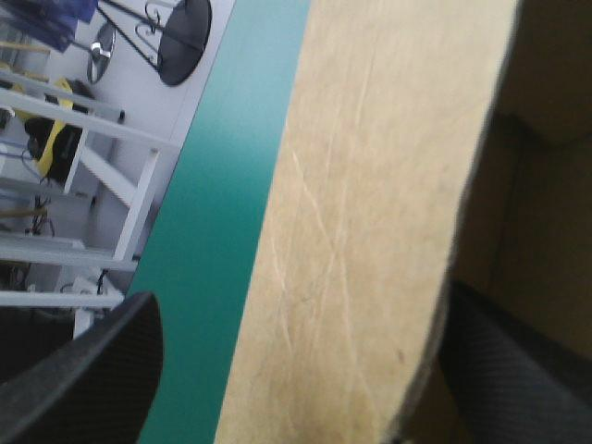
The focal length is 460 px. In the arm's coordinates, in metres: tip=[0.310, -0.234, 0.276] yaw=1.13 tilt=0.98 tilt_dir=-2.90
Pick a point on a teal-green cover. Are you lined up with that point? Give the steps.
Teal-green cover: at (198, 258)
Spot straight below the gripper: (543, 334)
Gap right in the picture ≈ -0.330 m
Gap up in the picture ≈ 0.097 m
Picture right, in the arm's axes = (cos(yaw), sin(yaw)) = (cos(1.13), sin(1.13)) = (0.427, 0.904)
Picture up, in the arm's axes = (-sin(yaw), cos(yaw)) = (-0.904, 0.427)
Move = gap right × picture right + gap up × picture up = -0.330 × (0.427, 0.904) + 0.097 × (-0.904, 0.427) = (-0.229, -0.257) m
Goal = tip + move = (0.310, -0.234) + (-0.229, -0.257) = (0.081, -0.491) m
Length of the move = √((-0.229)² + (-0.257)²) = 0.344 m
Lined up (within 0.02 m)? 0.344 ≥ 0.02, so no
